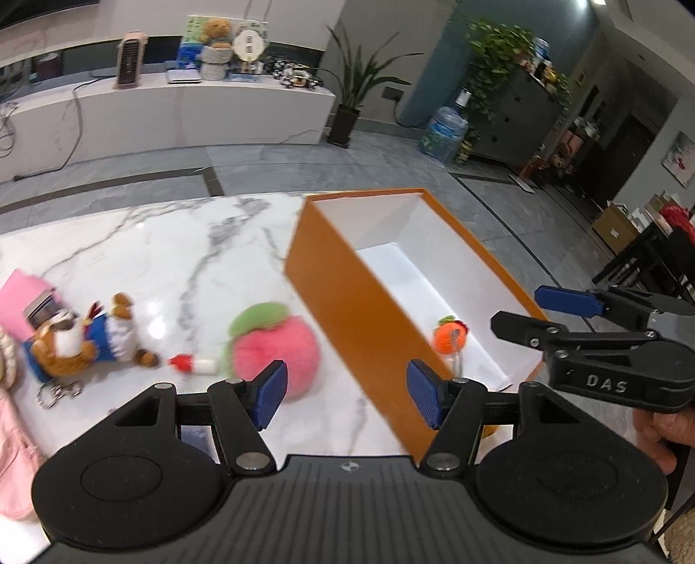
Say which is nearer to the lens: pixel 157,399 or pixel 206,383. Pixel 157,399 is closer.
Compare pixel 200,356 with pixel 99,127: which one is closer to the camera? Pixel 200,356.
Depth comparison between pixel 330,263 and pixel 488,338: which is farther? Pixel 488,338, I'd say.
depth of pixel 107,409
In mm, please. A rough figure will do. Close to 223 millimeters.
